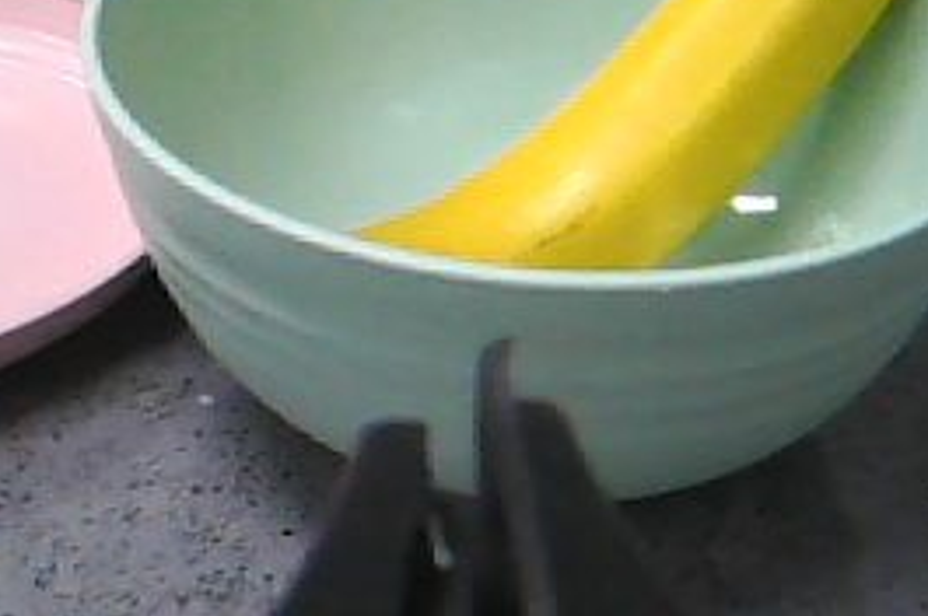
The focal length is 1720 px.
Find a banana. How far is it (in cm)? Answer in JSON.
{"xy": [611, 183], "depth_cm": 37.9}
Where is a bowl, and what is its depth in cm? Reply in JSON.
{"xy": [330, 29], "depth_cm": 44.8}
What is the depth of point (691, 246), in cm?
40.6
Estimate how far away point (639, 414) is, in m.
0.309
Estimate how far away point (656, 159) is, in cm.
38.2
